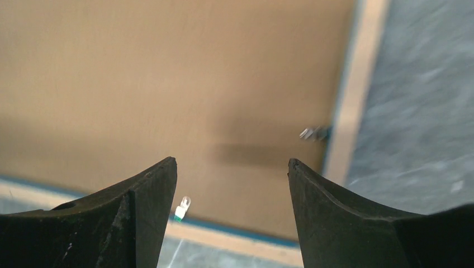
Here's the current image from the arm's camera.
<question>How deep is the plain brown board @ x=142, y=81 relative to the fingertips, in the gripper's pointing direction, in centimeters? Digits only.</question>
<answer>7.4</answer>
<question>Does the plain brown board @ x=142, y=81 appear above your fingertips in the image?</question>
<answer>yes</answer>
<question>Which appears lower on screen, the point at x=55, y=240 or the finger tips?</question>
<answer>the point at x=55, y=240</answer>
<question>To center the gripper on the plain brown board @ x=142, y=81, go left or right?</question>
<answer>left</answer>
